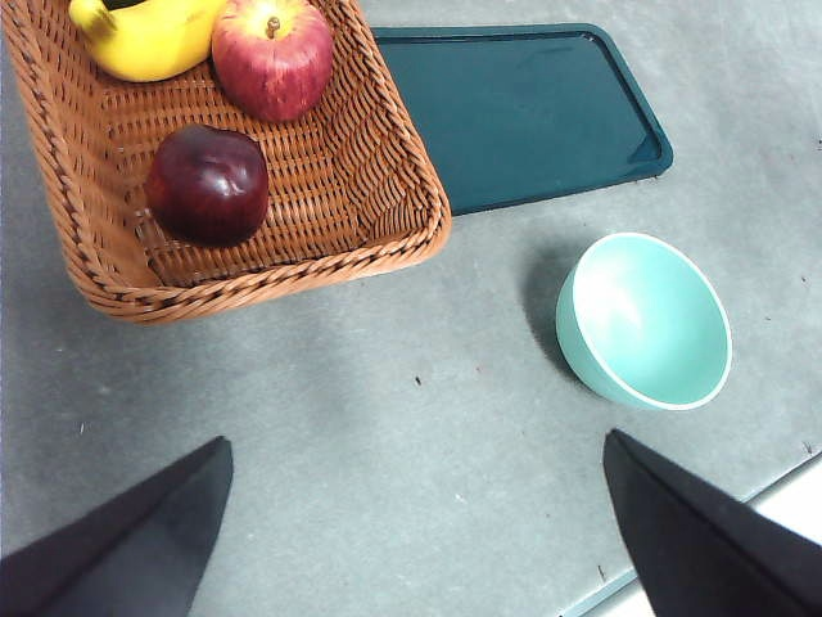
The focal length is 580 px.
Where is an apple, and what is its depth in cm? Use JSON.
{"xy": [272, 55], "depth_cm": 32.6}
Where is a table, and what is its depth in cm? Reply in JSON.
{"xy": [384, 424], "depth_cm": 34.4}
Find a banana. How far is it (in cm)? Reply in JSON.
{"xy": [147, 37], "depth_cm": 31.5}
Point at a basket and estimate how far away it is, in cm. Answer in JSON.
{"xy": [384, 169], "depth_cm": 36.2}
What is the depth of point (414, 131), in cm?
35.3
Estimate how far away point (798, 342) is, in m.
0.498
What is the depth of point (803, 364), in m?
0.491
